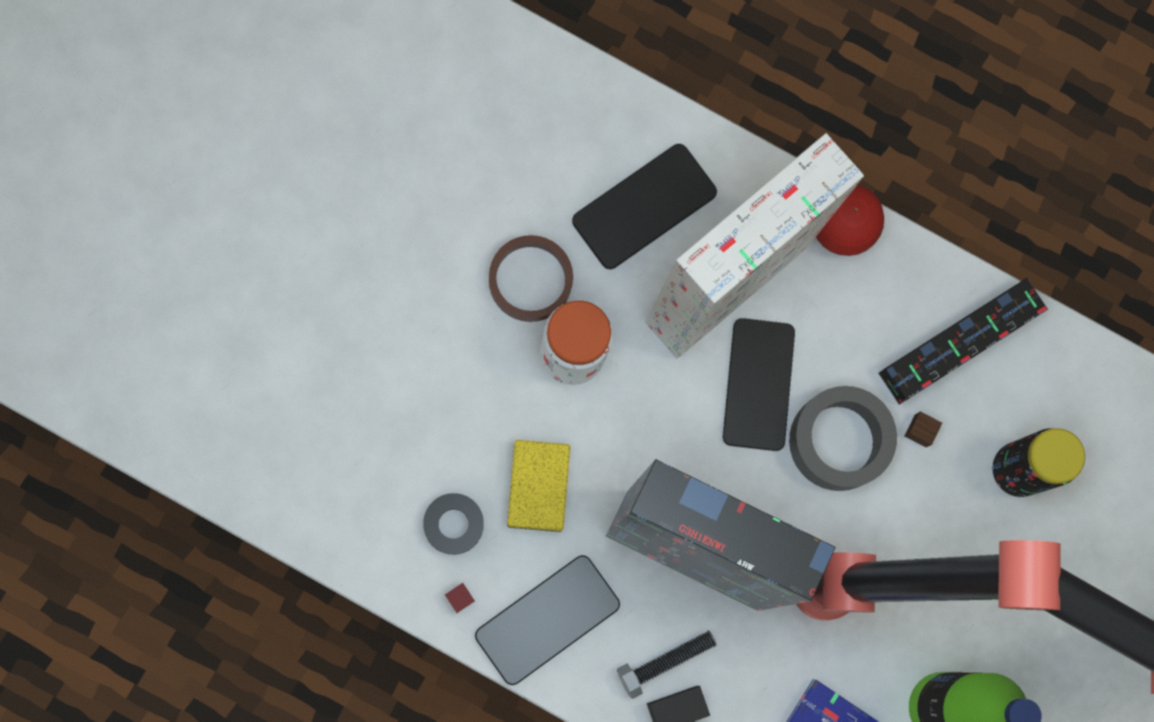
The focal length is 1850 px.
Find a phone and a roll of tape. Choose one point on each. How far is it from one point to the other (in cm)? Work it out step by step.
Phone: at (547, 620), depth ≈ 197.1 cm
Roll of tape: at (535, 244), depth ≈ 202.7 cm
Offset across the image ≈ 40.4 cm
Depth offset = 202.7 - 197.1 = 5.6 cm
Straight-line distance = sqrt(offset across the image^2 + depth offset^2) = sqrt(40.4^2 + 5.6^2) = 40.8 cm
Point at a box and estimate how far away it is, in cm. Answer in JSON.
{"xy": [751, 245], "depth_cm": 172.7}
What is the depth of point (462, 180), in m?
2.052
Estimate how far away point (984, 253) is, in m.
2.724
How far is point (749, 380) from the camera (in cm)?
202.5
